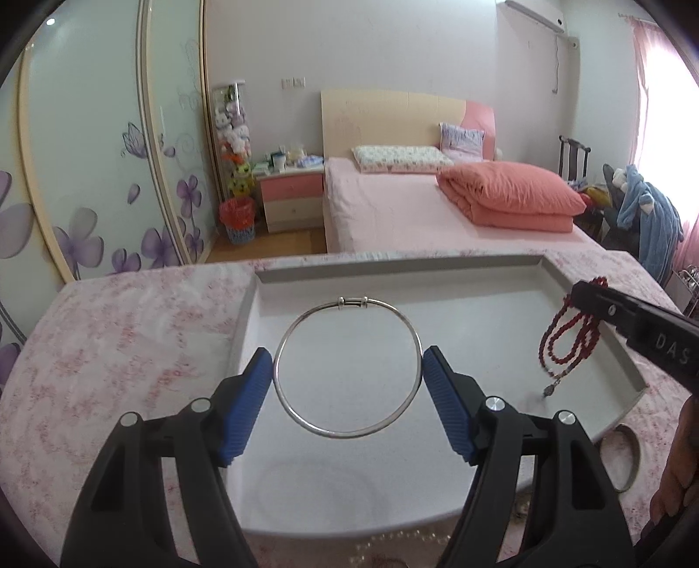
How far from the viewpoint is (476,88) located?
1643 millimetres

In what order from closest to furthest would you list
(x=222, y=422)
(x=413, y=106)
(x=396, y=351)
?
(x=222, y=422)
(x=396, y=351)
(x=413, y=106)

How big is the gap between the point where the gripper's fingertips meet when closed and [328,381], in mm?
63

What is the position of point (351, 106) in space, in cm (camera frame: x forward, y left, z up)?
(166.8, -1.7, 131.7)

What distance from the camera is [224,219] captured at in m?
1.694

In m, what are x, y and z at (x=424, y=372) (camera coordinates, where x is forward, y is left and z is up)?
(0.110, -0.033, -0.038)

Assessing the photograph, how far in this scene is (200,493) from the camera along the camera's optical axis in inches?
1.53

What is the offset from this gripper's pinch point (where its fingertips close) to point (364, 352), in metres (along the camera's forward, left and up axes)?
(0.072, -0.012, -0.017)

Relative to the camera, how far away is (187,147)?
1.339 meters

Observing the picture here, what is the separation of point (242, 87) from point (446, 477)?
7.202 ft

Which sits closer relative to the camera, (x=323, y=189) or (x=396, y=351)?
(x=396, y=351)

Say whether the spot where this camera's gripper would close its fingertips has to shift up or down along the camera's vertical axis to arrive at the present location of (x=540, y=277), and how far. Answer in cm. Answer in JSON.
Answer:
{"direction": "up", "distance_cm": 4.3}

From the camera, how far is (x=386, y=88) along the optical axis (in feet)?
5.415

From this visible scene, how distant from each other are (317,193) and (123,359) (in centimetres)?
173.8

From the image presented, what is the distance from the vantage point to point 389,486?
0.402ft

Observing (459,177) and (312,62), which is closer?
(459,177)

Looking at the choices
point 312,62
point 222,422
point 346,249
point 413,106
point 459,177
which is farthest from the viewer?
point 413,106

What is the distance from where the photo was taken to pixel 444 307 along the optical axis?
0.240 meters

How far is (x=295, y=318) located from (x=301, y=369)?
55 millimetres

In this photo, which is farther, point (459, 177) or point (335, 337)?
point (459, 177)

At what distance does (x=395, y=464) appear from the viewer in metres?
0.133

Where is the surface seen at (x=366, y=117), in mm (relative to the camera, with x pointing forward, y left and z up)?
(1729, -132, 1250)

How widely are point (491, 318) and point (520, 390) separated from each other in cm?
8.0

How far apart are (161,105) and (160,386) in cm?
157.0

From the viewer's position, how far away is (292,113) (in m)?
1.698

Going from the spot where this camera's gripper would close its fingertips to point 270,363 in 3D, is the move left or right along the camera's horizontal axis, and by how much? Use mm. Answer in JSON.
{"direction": "left", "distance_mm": 35}

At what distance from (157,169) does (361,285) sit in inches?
55.08
